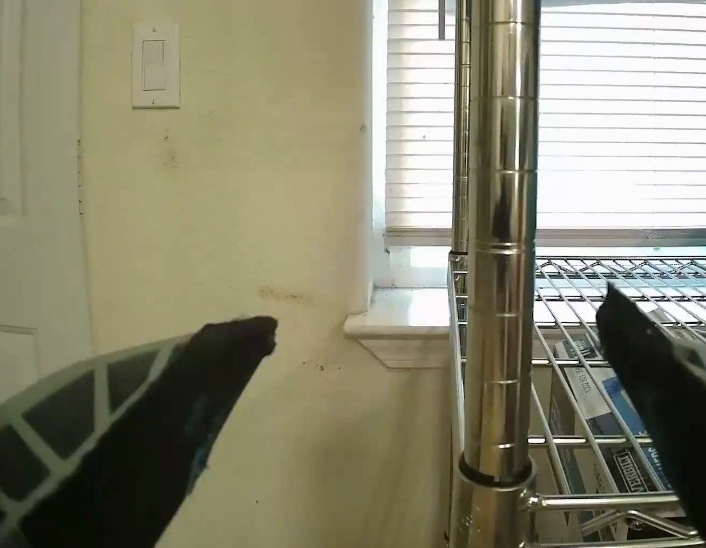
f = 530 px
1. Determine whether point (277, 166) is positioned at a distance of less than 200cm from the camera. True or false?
True.
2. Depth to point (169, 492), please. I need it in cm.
It's about 9.0cm away.
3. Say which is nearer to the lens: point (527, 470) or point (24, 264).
Pretty sure it's point (527, 470).
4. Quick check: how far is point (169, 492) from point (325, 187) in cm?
Approximately 62.6cm.
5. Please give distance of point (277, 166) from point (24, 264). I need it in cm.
About 45.6cm apart.
